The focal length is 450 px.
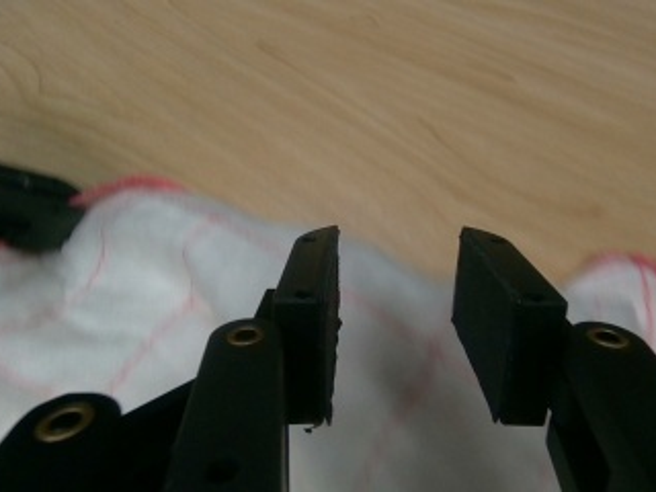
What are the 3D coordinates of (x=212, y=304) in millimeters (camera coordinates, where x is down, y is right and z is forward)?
(23, -46, 181)

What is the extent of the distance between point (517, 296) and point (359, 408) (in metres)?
0.098

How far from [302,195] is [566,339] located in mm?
152

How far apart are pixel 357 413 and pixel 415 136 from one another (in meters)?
0.136

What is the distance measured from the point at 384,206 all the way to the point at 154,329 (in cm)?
10.9

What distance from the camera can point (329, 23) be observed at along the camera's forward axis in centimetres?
28.0

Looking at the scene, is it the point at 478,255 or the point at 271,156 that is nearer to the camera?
the point at 478,255

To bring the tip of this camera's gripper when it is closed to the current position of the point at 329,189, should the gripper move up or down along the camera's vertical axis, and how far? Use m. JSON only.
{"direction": "up", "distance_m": 0.035}

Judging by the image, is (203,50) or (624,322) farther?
(203,50)

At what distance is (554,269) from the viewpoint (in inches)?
6.98

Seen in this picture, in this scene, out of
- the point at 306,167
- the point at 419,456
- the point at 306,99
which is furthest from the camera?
the point at 306,99

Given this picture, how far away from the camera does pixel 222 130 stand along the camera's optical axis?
0.236 m

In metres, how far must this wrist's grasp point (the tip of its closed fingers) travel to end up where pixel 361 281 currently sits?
0.071

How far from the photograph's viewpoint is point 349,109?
23.7 cm

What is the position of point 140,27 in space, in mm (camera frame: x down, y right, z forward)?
(-141, -120, 292)

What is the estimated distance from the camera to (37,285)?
0.193m

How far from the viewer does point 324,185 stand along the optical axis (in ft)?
0.691

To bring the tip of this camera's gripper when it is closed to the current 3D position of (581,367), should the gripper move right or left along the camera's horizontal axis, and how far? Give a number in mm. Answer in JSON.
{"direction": "right", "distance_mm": 21}

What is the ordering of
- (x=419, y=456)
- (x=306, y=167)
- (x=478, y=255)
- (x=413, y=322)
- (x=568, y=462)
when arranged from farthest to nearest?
1. (x=306, y=167)
2. (x=413, y=322)
3. (x=419, y=456)
4. (x=478, y=255)
5. (x=568, y=462)

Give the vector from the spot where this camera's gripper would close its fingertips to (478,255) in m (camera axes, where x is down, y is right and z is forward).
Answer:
(-0.007, 0.015, -0.023)

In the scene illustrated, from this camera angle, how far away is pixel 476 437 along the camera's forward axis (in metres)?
0.147

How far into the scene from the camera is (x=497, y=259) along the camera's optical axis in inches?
3.38

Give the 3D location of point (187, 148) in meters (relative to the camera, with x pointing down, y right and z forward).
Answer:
(-0.050, -0.071, 0.231)

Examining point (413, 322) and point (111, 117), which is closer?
point (413, 322)

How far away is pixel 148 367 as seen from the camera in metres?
0.171

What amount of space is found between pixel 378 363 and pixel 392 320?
0.018 m

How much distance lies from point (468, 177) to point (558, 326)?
0.476 ft
